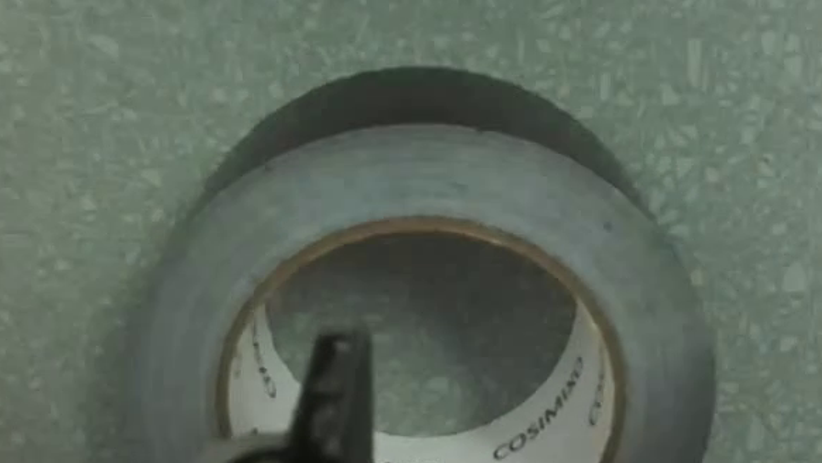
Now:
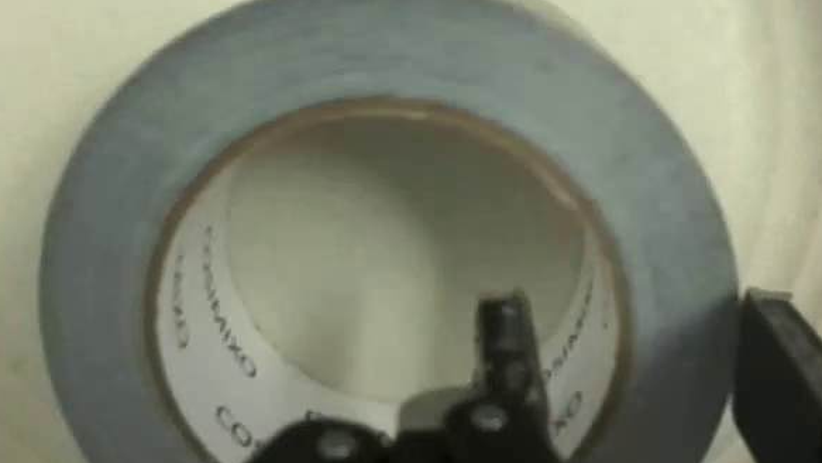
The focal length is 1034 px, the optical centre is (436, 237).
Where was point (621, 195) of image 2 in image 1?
moved
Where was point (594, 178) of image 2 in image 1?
moved
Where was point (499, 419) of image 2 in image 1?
on the gripper
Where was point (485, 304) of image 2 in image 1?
on the gripper
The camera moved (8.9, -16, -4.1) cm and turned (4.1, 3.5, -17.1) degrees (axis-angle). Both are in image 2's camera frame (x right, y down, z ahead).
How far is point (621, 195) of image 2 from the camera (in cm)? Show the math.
Same point in image 1: it moved, so can't triangulate
Estimated depth ≈ 16.0 cm
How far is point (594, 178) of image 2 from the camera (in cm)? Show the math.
Same point in image 1: it moved, so can't triangulate
Estimated depth ≈ 15.8 cm
